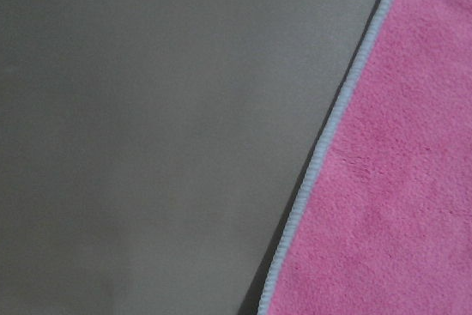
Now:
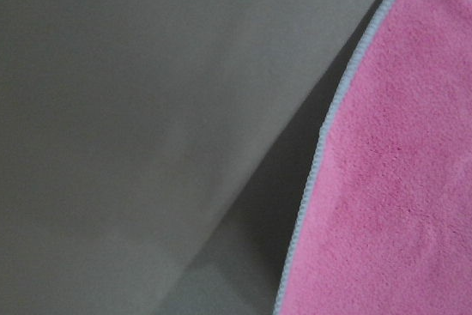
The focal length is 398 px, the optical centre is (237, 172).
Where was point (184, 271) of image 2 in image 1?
out of view
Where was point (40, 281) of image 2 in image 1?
out of view
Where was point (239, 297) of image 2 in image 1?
out of view
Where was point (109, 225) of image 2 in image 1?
out of view
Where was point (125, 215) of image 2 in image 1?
out of view
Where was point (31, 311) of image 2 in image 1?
out of view
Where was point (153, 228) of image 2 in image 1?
out of view
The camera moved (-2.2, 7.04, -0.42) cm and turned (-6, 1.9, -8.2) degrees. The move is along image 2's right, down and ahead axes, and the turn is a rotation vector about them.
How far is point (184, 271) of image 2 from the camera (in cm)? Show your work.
Same point in image 1: out of view, so can't triangulate
Depth by eye ~ 20.7 cm
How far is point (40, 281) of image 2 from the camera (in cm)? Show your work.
Same point in image 1: out of view, so can't triangulate
Depth by eye ~ 18.8 cm
